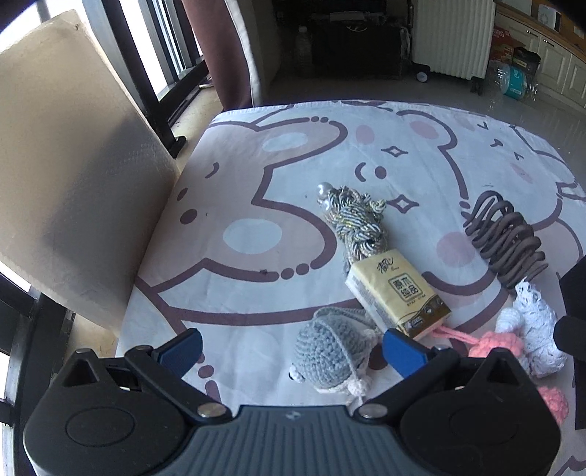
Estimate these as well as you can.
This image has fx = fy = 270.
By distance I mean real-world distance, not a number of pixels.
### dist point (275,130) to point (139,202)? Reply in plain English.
As the crow flies, point (275,130) to point (139,202) is 9.0 inches.

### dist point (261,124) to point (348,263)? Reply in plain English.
As the crow flies, point (261,124) to point (348,263) is 11.5 inches.

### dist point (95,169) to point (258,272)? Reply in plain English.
As the crow flies, point (95,169) to point (258,272) is 9.1 inches.

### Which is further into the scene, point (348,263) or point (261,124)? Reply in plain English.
Seen from the camera, of point (348,263) and point (261,124) the further one is point (261,124).

